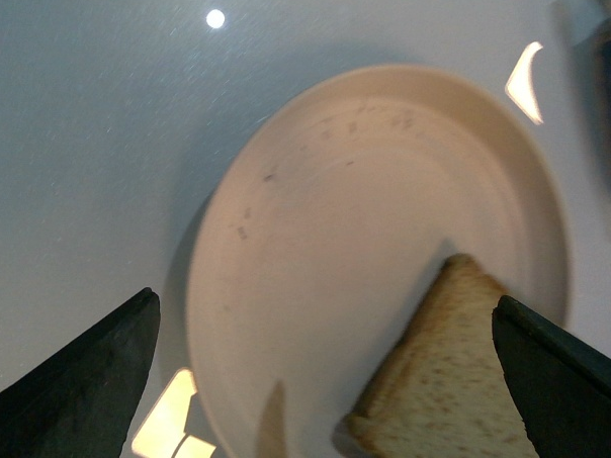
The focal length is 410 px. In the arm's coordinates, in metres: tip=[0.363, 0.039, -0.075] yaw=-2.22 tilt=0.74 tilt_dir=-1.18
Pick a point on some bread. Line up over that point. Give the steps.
Bread: pixel (436, 399)
Spot straight below the gripper: (221, 284)
Offset right in the image ~ 0.099 m
Offset up in the image ~ -0.054 m
Image right, in the arm's axes = (cos(yaw), sin(yaw)) = (cos(-2.22), sin(-2.22)) = (-0.605, -0.797)
Image up, in the arm's axes = (-sin(yaw), cos(yaw)) = (0.797, -0.605)
Move = offset right * image right + offset up * image up = 0.099 * (-0.605, -0.797) + (-0.054) * (0.797, -0.605) = (-0.103, -0.046) m
Target = tip + move = (0.363, 0.039) + (-0.103, -0.046) = (0.260, -0.007) m
Distance to move = sqrt((-0.103)**2 + (-0.046)**2) = 0.113 m
Lined up before the move (within 0.02 m)? 0.113 >= 0.02, so no
